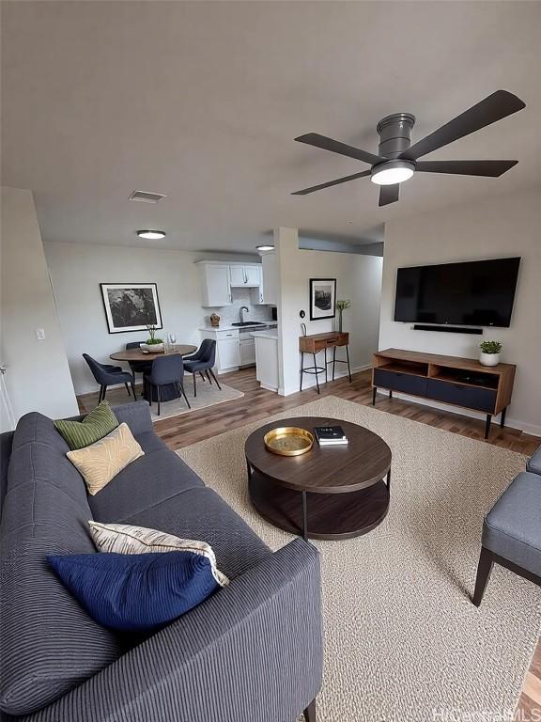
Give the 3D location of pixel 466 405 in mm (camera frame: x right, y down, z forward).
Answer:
(2077, 473, 3170)

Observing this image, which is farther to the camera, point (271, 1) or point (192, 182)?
point (192, 182)

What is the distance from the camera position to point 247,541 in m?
1.27

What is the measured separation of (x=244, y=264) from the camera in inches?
243

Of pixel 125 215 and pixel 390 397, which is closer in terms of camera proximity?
pixel 125 215

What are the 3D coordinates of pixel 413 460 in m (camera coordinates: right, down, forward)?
(1.28, 0.88, 2.67)

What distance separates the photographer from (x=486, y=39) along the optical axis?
1.14 meters

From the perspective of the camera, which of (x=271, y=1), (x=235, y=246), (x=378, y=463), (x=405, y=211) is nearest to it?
(x=271, y=1)

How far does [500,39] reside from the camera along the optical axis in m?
1.14

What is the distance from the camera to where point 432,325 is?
374 cm

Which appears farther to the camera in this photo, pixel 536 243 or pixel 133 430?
pixel 536 243

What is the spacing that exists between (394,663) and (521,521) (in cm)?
82

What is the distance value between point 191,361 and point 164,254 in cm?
217

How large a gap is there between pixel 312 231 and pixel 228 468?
3.63 m

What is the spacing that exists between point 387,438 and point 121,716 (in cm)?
288

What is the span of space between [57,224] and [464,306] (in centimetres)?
477

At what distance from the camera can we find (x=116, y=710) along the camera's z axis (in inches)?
23.9

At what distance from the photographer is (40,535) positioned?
0.96 m

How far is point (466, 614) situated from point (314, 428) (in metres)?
1.27

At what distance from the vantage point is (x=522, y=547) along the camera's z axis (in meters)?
1.28

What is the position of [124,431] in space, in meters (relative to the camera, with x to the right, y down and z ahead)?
(-0.98, 0.47, 2.00)

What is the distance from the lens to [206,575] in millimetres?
819

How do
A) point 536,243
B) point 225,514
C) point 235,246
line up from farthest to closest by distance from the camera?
point 235,246 > point 536,243 > point 225,514
